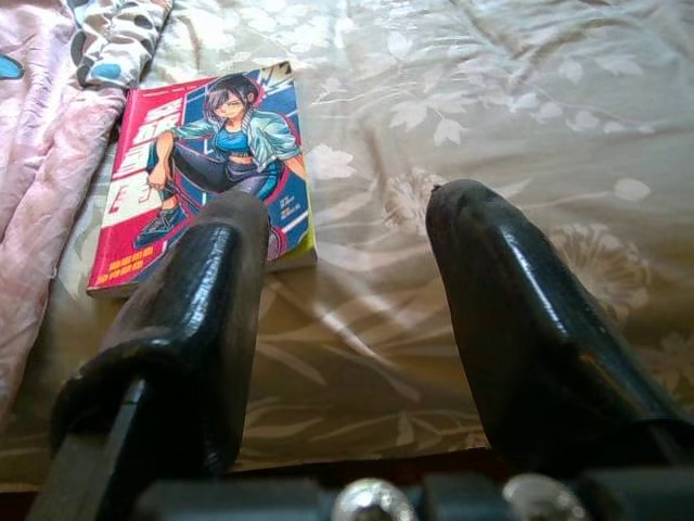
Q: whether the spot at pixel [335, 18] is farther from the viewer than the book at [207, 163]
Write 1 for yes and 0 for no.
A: 1
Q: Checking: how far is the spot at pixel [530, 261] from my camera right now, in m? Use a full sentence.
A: Measured from the camera, the spot at pixel [530, 261] is 0.063 m away.
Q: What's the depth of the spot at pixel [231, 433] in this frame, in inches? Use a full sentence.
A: The distance from the camera to the spot at pixel [231, 433] is 2.8 in.
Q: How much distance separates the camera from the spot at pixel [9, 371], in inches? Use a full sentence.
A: The camera is separated from the spot at pixel [9, 371] by 10.3 in.
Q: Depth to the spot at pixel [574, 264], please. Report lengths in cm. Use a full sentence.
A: Looking through the camera, the spot at pixel [574, 264] is about 27.9 cm away.
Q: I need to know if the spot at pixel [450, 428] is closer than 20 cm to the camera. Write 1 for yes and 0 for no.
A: 0
